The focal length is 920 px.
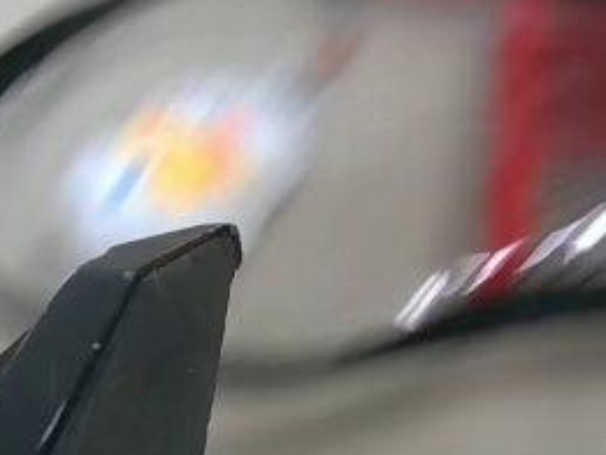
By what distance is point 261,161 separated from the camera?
0.856ft

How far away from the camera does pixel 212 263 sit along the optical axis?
0.100 m

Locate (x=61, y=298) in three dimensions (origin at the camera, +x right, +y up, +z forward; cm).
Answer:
(-1.9, -0.6, 8.0)

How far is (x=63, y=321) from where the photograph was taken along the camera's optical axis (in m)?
0.076

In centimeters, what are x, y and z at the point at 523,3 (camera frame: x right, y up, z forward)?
(6.8, 6.9, 27.3)

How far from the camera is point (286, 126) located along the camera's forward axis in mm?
272

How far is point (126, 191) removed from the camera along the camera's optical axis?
256mm

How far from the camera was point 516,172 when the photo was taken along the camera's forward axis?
0.231m

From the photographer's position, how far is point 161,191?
25.3 centimetres

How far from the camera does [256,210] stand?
0.825ft

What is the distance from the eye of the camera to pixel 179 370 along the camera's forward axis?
87 mm

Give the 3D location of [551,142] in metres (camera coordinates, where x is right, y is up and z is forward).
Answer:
(0.066, 0.022, 0.235)
